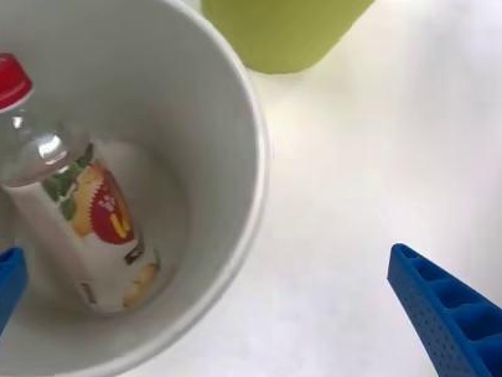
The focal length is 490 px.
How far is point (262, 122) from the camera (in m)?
0.25
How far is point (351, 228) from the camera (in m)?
0.47
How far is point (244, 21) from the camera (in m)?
0.44
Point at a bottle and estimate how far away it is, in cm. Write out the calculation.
Pixel: (61, 184)
Edge pixels: (20, 211), (100, 154)
Size in pixels = √((100 − 20)² + (211 − 154)²) = 98 px
True size ≈ 6.2 cm
Distance from the camera = focal length × true size ÷ size in pixels = 490 × 6.2 ÷ 98 = 31.0 cm
